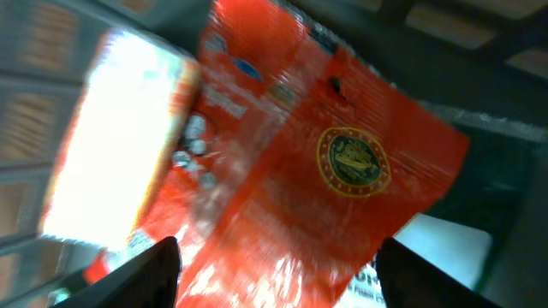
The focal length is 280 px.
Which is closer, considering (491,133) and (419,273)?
(419,273)

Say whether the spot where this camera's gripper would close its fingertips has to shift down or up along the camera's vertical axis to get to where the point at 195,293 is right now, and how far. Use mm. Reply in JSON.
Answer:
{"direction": "down", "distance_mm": 22}

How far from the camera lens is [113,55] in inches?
3.17

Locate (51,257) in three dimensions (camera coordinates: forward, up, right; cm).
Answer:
(13.6, -5.1, -11.1)

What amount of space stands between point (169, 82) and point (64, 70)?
4.5 centimetres

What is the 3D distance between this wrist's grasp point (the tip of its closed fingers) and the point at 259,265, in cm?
1.3

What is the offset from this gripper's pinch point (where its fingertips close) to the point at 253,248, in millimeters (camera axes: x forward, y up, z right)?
(8, -1, -8)

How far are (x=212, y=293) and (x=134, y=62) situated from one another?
88mm

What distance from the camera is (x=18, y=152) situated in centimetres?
10.0

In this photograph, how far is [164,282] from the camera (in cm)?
8.7

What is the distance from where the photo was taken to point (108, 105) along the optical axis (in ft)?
0.277

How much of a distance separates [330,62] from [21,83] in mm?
105

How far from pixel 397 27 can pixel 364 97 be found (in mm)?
28

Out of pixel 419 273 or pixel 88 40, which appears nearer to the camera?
pixel 419 273

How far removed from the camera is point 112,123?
0.087m

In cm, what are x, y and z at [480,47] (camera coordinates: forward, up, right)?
(9.5, 3.7, 7.1)

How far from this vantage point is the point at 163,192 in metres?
0.106

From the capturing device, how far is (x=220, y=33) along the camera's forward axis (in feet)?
0.337

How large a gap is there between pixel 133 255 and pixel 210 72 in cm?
8.2

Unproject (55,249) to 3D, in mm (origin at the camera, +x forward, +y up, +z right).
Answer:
(136, -47, -109)

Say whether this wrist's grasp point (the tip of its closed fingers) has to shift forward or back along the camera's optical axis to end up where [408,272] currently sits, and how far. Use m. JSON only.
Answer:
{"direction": "back", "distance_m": 0.021}

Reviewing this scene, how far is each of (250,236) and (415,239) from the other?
0.067 meters

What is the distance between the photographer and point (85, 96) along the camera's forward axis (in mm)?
83

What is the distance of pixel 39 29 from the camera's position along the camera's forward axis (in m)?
0.087
